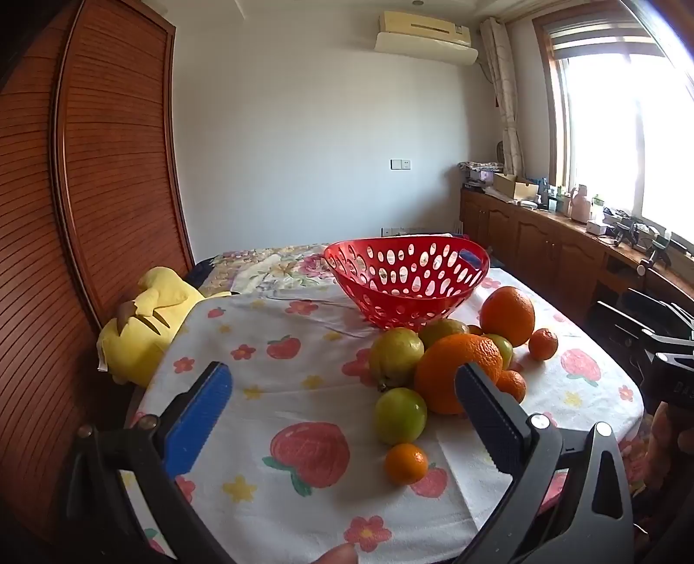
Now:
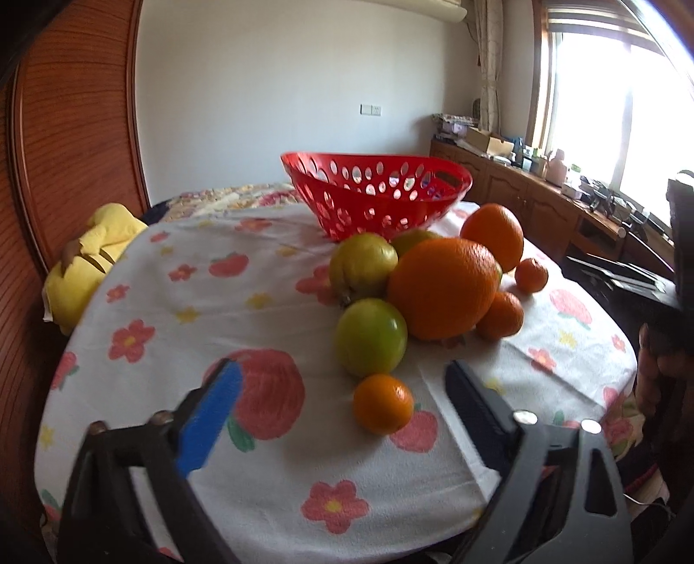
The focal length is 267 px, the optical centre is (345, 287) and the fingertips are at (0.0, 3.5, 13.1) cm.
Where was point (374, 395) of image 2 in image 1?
[400, 458]
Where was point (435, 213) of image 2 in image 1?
[458, 300]
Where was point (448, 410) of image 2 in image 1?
[456, 467]
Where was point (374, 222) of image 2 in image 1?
[405, 315]
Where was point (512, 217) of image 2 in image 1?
[525, 294]
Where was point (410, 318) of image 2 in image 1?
[431, 399]
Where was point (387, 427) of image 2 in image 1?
[408, 480]
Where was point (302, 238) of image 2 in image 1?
[345, 322]
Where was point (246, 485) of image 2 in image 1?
[304, 519]
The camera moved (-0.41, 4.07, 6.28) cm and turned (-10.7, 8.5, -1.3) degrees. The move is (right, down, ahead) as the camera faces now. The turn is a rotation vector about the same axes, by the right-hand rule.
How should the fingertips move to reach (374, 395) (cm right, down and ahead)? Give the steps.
Same point in image 1: (400, 458)
Lens distortion: too large to triangulate
Depth: about 14.0 cm
Right of the camera: about 1.7 cm
Down from the camera: about 6.0 cm
From the fingertips = (right, down, depth) - fingertips = (1.7, 6.0, 14.0) - (0.0, 3.5, 13.1) = (1.7, 2.5, 0.9) cm
Between the fingers? no
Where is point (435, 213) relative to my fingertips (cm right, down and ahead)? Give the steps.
Same point in image 1: (458, 300)
Lens distortion: too large to triangulate
Depth: about 25.9 cm
Right of the camera: about 9.4 cm
Down from the camera: about -7.8 cm
From the fingertips = (right, down, depth) - fingertips = (9.4, -7.8, 25.9) - (0.0, 3.5, 13.1) = (9.4, -11.3, 12.8) cm
Between the fingers? no
